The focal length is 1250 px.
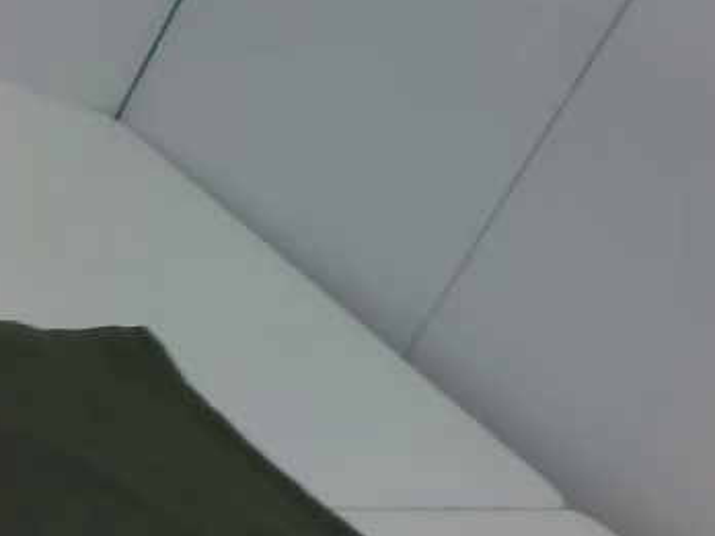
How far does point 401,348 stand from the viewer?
102.3cm

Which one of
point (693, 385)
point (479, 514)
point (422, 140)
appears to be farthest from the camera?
point (422, 140)

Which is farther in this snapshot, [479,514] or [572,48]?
[572,48]

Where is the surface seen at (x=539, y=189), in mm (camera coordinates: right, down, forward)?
(138, -60, 976)

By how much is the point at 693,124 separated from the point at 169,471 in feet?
1.689

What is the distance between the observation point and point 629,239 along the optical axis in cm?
93.4

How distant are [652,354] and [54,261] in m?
0.431

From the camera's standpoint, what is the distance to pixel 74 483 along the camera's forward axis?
50.5 centimetres

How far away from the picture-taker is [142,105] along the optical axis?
1187 millimetres

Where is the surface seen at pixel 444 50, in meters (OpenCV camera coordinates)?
(0.071, -0.178, 1.029)

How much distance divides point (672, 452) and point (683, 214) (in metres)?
0.167

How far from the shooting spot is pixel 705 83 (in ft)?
3.008

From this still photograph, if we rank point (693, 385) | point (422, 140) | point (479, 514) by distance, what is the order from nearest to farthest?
point (479, 514) < point (693, 385) < point (422, 140)

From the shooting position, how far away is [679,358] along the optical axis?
907 millimetres

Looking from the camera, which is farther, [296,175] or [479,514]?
[296,175]

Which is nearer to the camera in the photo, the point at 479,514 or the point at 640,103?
the point at 479,514

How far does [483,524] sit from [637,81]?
0.371m

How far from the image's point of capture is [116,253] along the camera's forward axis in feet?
2.707

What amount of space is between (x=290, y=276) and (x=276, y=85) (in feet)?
0.624

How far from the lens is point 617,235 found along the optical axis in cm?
93.9

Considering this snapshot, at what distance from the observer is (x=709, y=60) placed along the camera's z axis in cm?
91.7

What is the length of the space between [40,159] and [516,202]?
367 millimetres

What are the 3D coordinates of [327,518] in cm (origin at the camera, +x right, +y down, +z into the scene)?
(-1.5, 12.0, 60.5)
